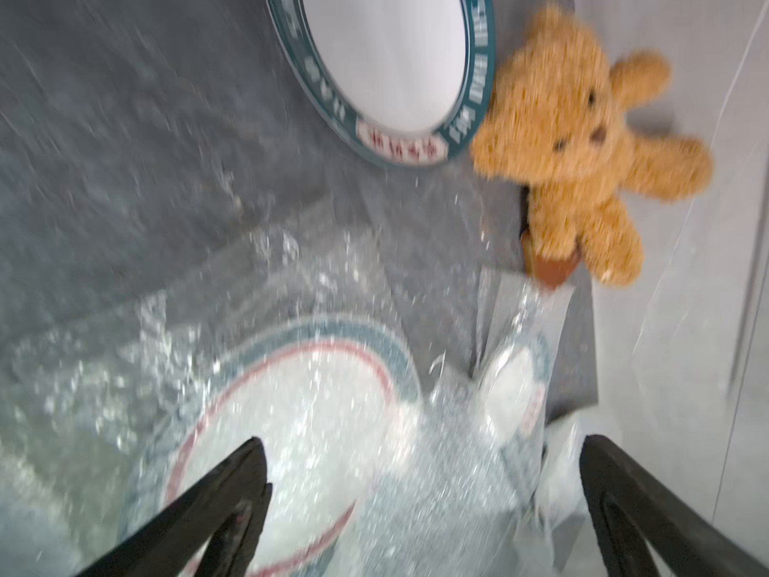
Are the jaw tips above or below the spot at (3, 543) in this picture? above
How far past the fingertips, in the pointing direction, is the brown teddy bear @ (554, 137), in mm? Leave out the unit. 241
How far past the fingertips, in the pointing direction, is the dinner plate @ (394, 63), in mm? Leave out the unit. 214
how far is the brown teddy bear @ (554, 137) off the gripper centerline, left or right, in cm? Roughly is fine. 11 to the right
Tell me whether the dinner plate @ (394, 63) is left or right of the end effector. left
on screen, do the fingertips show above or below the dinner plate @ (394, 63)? below
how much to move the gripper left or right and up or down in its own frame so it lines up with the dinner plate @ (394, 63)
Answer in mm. 23 to the left, 115 up
